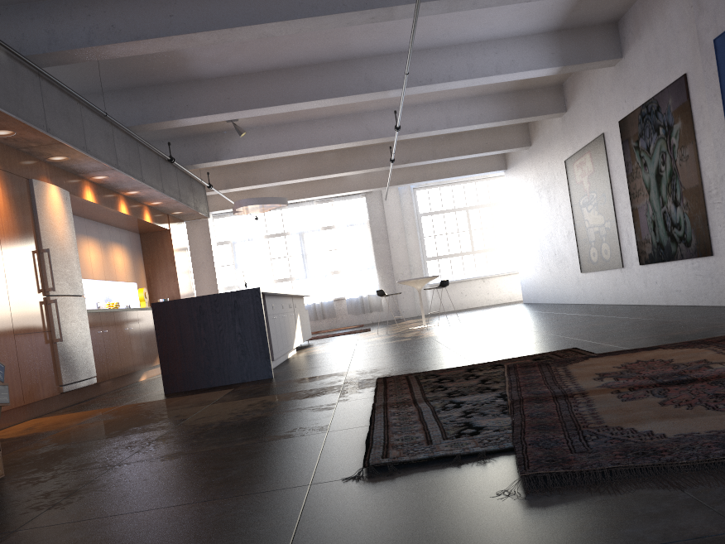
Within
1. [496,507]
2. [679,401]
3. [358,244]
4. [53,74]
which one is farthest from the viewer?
[358,244]

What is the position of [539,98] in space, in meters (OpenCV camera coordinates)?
(3.15, -3.10, 13.06)

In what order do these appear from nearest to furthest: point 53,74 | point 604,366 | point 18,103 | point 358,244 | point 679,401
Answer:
point 679,401 → point 604,366 → point 18,103 → point 53,74 → point 358,244

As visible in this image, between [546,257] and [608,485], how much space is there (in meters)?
14.2

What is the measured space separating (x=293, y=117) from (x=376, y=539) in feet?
37.3

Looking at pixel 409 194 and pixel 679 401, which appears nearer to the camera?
pixel 679 401

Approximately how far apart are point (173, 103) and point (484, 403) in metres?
7.73

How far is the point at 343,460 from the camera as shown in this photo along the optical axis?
3.06 metres

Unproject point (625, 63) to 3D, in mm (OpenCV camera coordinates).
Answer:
(3628, -2880, 10072)

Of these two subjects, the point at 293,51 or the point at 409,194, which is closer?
the point at 293,51

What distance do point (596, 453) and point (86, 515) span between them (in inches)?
74.8

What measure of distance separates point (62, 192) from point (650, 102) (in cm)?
730

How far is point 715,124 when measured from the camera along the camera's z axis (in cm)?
736

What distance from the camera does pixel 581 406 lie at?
3279 mm

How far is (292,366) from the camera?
8.92 metres

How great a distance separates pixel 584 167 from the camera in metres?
12.4

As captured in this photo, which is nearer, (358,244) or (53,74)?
(53,74)

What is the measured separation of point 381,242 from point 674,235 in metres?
12.8

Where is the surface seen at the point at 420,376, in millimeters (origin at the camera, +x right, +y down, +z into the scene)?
(450, 803, 5601)

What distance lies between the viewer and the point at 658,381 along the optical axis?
361 cm

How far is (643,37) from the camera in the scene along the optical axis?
9366mm

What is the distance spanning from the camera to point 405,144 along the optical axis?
16.0m

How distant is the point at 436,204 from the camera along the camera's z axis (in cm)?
2181
